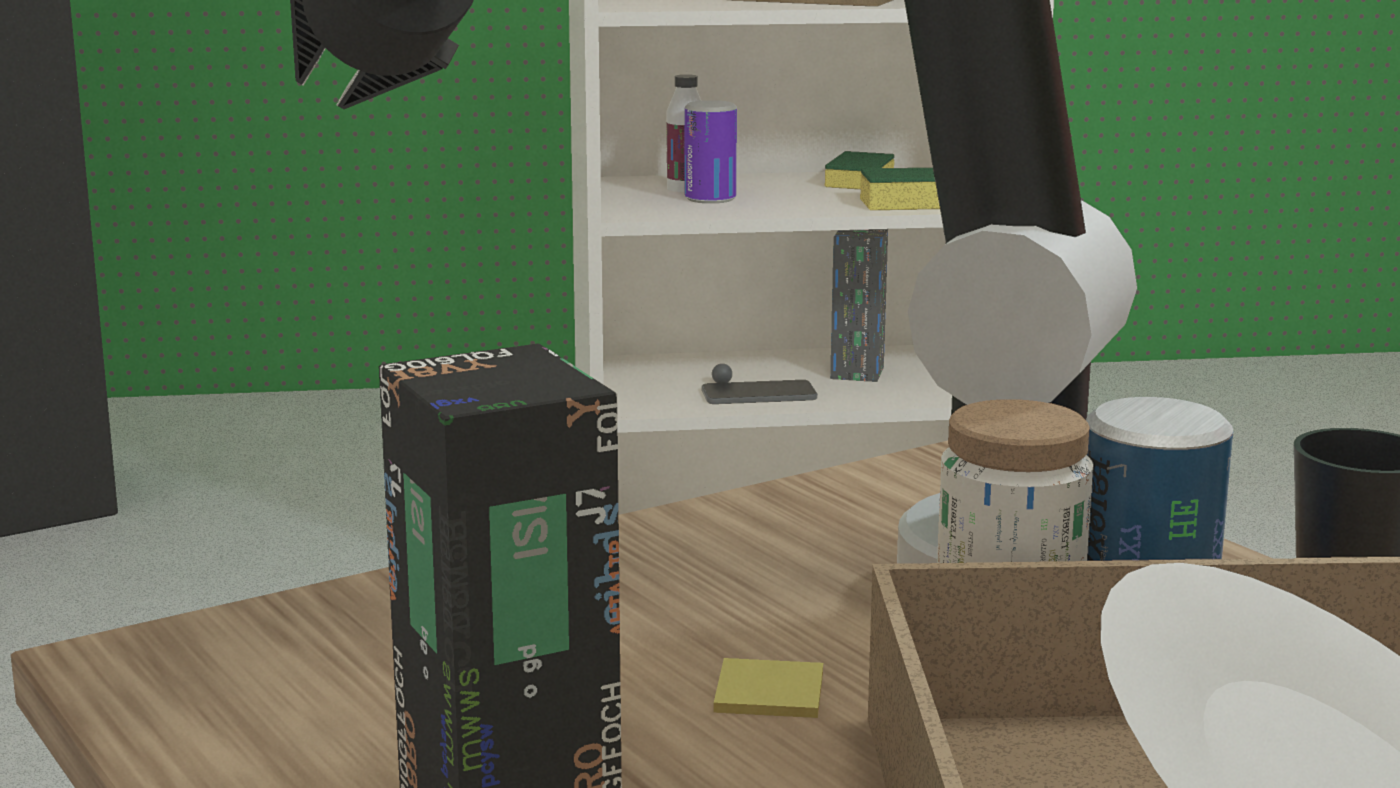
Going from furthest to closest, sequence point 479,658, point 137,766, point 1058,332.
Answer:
point 1058,332, point 137,766, point 479,658

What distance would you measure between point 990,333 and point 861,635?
161 mm

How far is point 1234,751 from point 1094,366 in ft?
9.816

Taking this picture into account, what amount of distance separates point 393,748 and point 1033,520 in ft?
0.970

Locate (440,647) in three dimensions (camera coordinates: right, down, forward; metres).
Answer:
(-0.096, 0.094, 0.718)

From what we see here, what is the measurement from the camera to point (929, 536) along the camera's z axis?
3.236ft

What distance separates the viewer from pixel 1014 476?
0.851m

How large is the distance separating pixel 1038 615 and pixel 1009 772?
0.239 feet

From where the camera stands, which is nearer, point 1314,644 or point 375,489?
point 1314,644

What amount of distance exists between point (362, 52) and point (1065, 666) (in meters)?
0.461

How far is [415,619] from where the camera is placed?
2.433 feet

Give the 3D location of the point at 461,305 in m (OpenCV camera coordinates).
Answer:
(-0.421, -0.156, 3.436)

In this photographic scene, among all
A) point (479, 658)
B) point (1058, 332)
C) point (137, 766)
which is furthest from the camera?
point (1058, 332)

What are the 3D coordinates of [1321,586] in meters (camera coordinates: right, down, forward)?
(0.272, 0.084, 0.852)

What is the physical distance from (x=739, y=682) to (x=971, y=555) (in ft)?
0.401

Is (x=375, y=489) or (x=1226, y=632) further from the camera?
(x=375, y=489)

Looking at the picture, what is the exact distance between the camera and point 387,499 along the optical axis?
753mm

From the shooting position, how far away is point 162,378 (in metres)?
3.406

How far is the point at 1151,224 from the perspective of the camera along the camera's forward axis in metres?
3.555

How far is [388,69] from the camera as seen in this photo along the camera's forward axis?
1003 millimetres

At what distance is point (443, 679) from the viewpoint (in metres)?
0.720

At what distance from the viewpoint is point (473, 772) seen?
72.2 cm
